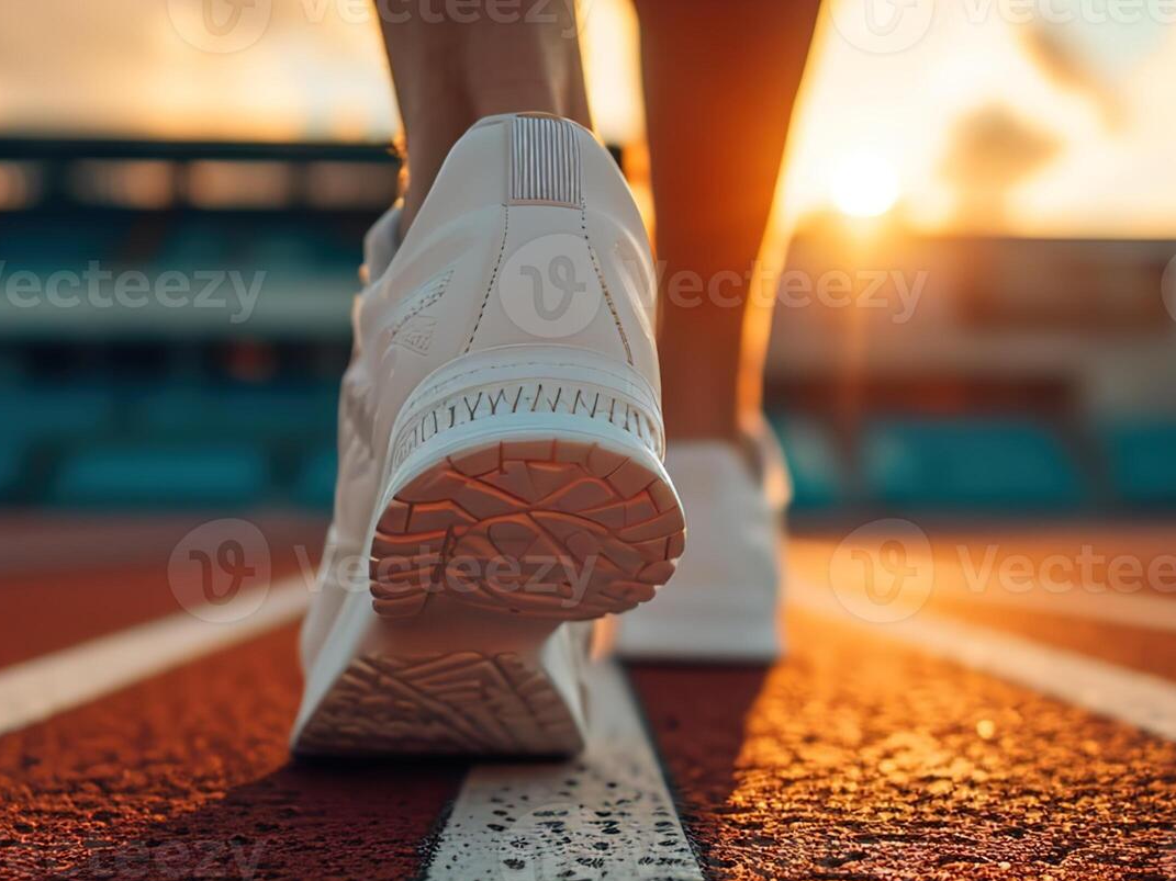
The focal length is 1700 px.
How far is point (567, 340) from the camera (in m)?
0.444
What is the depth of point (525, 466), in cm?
43.1
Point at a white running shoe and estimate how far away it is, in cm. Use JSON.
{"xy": [493, 461], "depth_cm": 43.0}
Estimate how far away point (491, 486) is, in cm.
43.2
